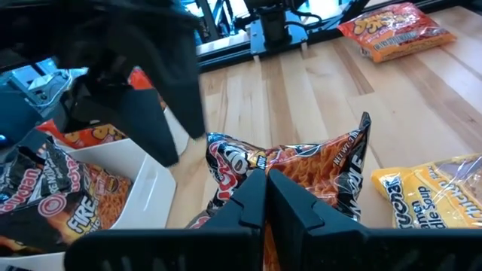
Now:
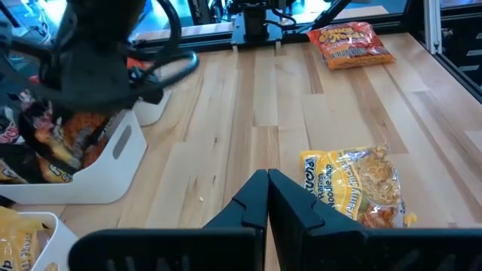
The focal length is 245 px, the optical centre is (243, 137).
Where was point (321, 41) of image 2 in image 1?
[357, 32]
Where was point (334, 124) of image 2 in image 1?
[401, 129]
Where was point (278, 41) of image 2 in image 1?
[303, 43]
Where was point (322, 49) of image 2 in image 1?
[361, 41]
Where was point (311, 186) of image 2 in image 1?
[407, 221]
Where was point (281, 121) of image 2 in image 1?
[331, 134]
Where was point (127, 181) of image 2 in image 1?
hidden
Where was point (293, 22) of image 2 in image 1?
[318, 19]
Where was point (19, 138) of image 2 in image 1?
[32, 196]
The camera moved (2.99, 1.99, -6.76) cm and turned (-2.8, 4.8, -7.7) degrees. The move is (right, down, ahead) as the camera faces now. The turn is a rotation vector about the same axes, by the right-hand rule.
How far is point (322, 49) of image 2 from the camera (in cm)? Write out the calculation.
In image 1: (361, 41)
Lens distortion: small
Without the rotation = (361, 41) rotated by (2.8, -4.8, 7.7) degrees = (351, 46)
Shift in x = 351 − 322 = 29 px
Pixels from centre = 351 − 243 = 108 px
Depth = (focal length × move right − pixels from centre × move ahead) ÷ shift = (245 × 2.99 − 108 × (-6.76)) ÷ 29 = (732.55 − (-730.08)) ÷ 29 = 1462.63 ÷ 29 = 50.4 cm
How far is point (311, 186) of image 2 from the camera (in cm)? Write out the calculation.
In image 1: (407, 221)
Lens distortion: small
Without the rotation = (407, 221) rotated by (2.8, -4.8, 7.7) degrees = (366, 223)
Shift in x = 366 − 311 = 55 px
Pixels from centre = 366 − 243 = 123 px
Depth = (focal length × move right − pixels from centre × move ahead) ÷ shift = (245 × 2.99 − 123 × (-6.76)) ÷ 55 = (732.55 − (-831.48)) ÷ 55 = 1564.03 ÷ 55 = 28.4 cm
